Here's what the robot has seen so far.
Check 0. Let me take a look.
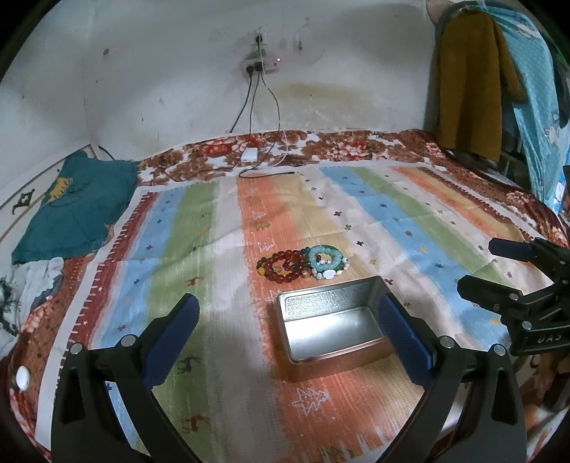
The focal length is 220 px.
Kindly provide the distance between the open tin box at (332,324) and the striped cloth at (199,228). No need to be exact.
Roughly 15 inches.

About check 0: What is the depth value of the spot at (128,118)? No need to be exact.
Roughly 31 inches.

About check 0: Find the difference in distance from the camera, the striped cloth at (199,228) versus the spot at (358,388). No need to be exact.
About 12 inches.

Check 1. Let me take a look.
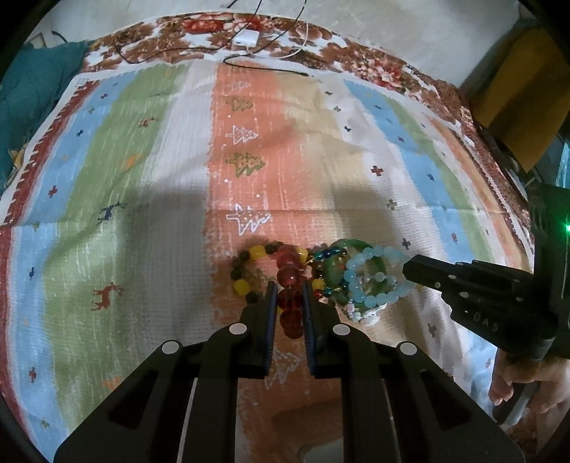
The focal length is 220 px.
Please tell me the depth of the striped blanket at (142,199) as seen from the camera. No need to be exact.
About 7 inches from the camera.

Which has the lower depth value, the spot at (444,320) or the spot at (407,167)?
The spot at (444,320), by the look of it.

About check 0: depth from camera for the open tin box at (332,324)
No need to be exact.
The depth is 11 inches.

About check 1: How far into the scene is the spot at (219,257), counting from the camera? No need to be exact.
Approximately 7 inches.

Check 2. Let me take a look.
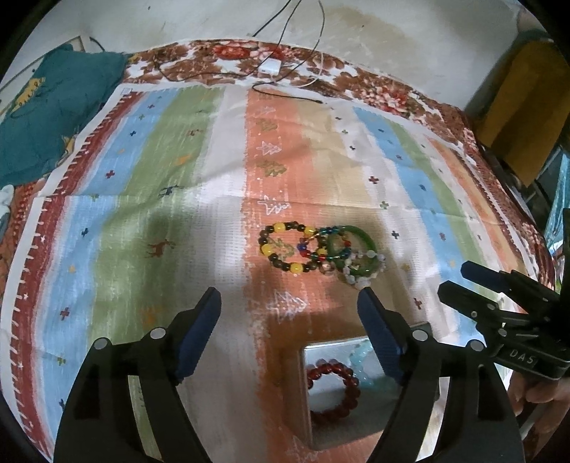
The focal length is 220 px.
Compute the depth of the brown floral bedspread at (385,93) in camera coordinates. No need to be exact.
Roughly 27 inches from the viewpoint.

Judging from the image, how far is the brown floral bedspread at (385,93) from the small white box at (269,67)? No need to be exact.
Somewhere around 19 inches.

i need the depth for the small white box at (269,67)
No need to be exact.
The depth is 23 inches.

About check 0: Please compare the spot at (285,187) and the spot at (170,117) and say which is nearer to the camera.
Going with the spot at (285,187).

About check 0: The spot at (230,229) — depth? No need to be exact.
Around 19 inches.

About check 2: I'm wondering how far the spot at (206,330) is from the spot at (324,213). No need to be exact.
Around 10 inches.

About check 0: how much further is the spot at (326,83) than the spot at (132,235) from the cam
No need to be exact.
Close to 18 inches.

